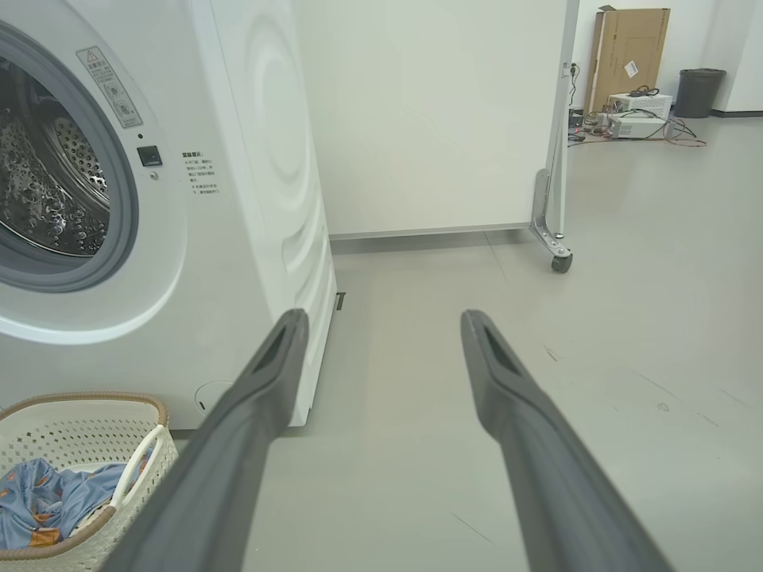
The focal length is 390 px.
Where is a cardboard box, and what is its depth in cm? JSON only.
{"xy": [629, 36], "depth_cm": 239.9}
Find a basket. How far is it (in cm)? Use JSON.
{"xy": [92, 430], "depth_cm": 61.5}
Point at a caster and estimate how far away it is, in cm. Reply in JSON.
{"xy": [562, 263], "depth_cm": 101.4}
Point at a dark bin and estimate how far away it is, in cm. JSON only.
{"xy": [699, 80], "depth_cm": 227.2}
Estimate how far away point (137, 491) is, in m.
0.460
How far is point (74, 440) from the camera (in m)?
0.629
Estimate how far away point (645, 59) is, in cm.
244.9
